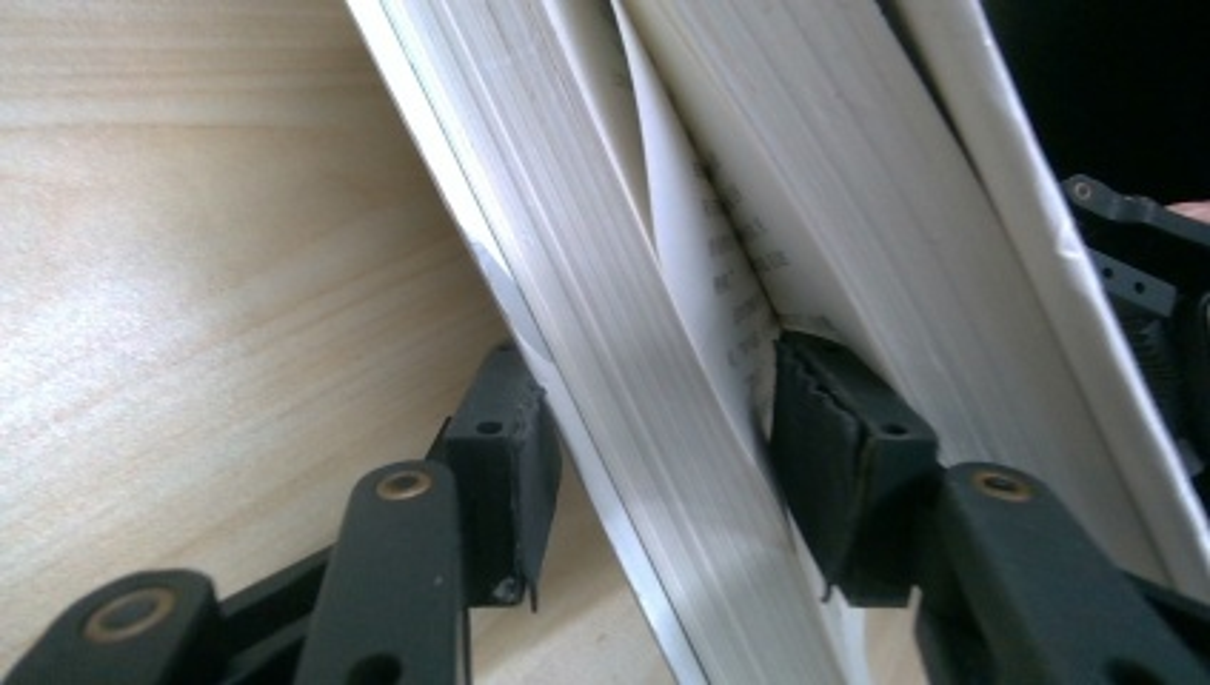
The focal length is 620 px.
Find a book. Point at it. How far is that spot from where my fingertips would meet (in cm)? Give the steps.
Where the fingertips would meet: pixel (657, 384), depth ≈ 11.4 cm
Book: pixel (860, 241), depth ≈ 8.5 cm
Ahead = object depth - fingertip depth = 8.5 - 11.4 = -2.9 cm
Right of the fingertips ≈ 2.5 cm
Down from the fingertips ≈ -2.1 cm
Straight-line distance = sqrt(ahead^2 + right^2 + down^2) = sqrt((-2.9)^2 + 2.5^2 + (-2.1)^2) = 4.4 cm
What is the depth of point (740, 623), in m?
0.089
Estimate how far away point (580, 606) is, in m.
0.149
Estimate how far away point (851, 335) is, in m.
0.093
